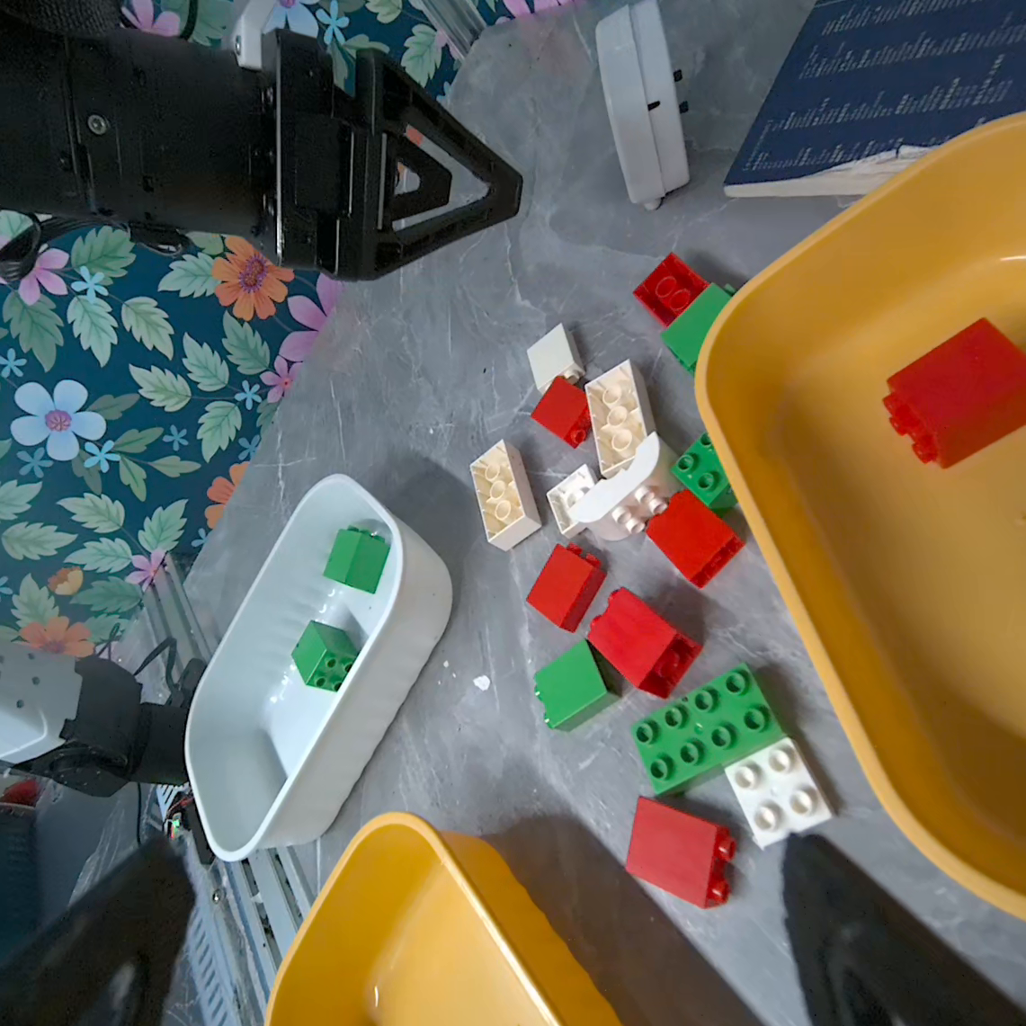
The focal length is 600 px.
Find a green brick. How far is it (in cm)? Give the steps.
Position in the image: (711, 728)
Edges: (645, 767), (765, 699)
Size in the image = sqrt((765 - 645)**2 + (767 - 699)**2) = 138 px
Physical size ~ 6.0 cm
Depth = focal length * physical size / size in the image = 600 * 6.0 / 138 = 26.1 cm
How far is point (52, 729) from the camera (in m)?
0.437
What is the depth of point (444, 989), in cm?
32.8
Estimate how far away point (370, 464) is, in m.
0.567
